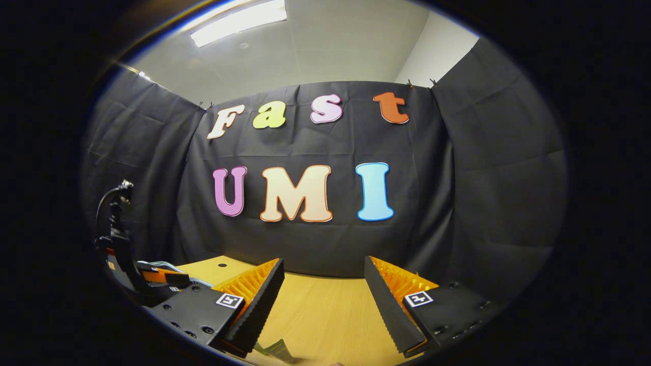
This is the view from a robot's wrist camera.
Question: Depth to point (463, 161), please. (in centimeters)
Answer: 60.8 centimeters.

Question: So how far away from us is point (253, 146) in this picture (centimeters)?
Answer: 86.5 centimeters.

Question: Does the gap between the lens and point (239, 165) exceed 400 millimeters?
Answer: Yes.

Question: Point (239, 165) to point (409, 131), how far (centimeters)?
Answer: 98.9 centimeters.

